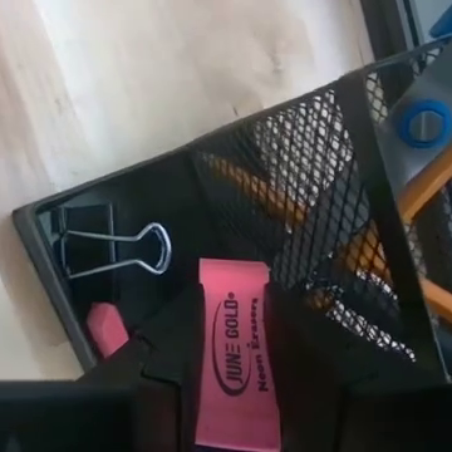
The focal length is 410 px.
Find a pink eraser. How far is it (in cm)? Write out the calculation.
Position in the image: (106, 324)
Endpoints: (91, 334), (120, 320)
Size in pixels = √((120 - 91)² + (334 - 320)²) = 32 px
Real size ≈ 1.0 cm
Depth = focal length · real size / size in pixels = 410 · 1.0 / 32 = 12.8 cm
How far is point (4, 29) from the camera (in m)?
0.135
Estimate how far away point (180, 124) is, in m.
0.168
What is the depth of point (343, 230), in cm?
11.0
